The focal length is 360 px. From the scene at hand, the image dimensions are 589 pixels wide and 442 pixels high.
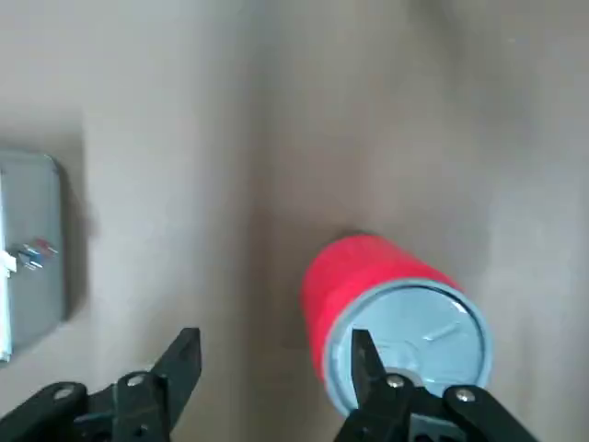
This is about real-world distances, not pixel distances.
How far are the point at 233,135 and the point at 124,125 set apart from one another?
6.05 inches

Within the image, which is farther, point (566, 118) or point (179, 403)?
point (566, 118)

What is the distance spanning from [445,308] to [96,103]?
517 mm

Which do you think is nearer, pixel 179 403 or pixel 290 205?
pixel 179 403

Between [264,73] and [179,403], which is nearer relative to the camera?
[179,403]

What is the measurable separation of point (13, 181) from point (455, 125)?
583mm

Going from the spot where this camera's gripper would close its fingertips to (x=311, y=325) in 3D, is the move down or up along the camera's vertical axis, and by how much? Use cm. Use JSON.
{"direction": "down", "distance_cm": 6.2}

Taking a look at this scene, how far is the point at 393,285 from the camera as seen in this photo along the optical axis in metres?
0.336

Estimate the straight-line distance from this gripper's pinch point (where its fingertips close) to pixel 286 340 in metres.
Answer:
0.418

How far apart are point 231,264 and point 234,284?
0.030 meters

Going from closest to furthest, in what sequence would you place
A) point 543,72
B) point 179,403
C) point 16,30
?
point 179,403 → point 16,30 → point 543,72

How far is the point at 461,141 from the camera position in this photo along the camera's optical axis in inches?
20.73

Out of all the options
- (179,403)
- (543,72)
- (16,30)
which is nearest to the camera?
(179,403)

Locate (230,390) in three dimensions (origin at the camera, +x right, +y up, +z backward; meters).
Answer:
(-0.104, -0.260, -0.562)

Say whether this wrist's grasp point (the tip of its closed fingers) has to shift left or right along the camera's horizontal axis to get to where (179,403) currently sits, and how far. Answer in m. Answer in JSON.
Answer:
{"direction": "left", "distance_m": 0.032}

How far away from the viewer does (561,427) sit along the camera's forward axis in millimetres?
593

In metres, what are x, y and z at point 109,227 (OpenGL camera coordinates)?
(-0.272, -0.003, -0.520)

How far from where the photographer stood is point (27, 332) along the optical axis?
0.445 metres

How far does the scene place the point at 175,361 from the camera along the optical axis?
119mm

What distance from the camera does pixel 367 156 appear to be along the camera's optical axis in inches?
20.62

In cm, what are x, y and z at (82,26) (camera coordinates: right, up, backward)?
(-29.2, 27.3, -48.4)

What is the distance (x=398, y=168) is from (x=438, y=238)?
0.413 ft

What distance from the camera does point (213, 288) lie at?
53.9 centimetres

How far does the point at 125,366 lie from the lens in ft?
1.800

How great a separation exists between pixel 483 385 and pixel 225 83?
48.4cm

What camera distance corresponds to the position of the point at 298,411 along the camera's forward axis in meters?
0.571

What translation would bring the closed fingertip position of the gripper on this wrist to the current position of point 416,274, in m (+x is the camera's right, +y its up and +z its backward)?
(0.125, 0.003, -0.189)
